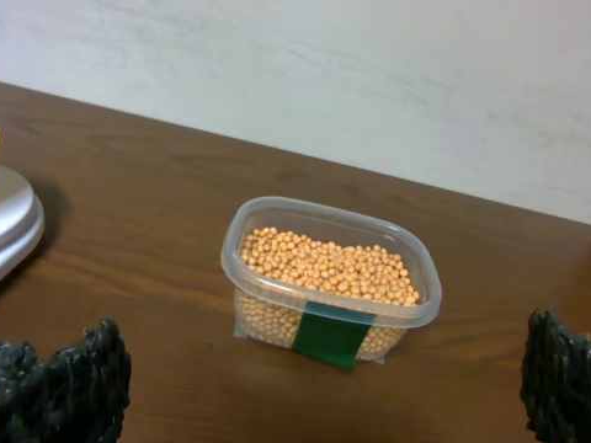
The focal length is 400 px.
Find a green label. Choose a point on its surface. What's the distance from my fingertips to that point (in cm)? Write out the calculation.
Where the fingertips would meet: pixel (316, 366), depth ≈ 9.5 cm
Green label: pixel (330, 337), depth ≈ 27.7 cm
Forward = object depth - fingertip depth = 27.7 - 9.5 = 18.2 cm
Right of the fingertips ≈ 0.9 cm
Down from the fingertips ≈ 4.7 cm
Straight-line distance = sqrt(forward^2 + right^2 + down^2) = sqrt(18.2^2 + 0.9^2 + 4.7^2) = 18.8 cm
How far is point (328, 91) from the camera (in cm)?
57.3
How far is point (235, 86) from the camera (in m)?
0.570
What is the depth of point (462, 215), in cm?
56.0
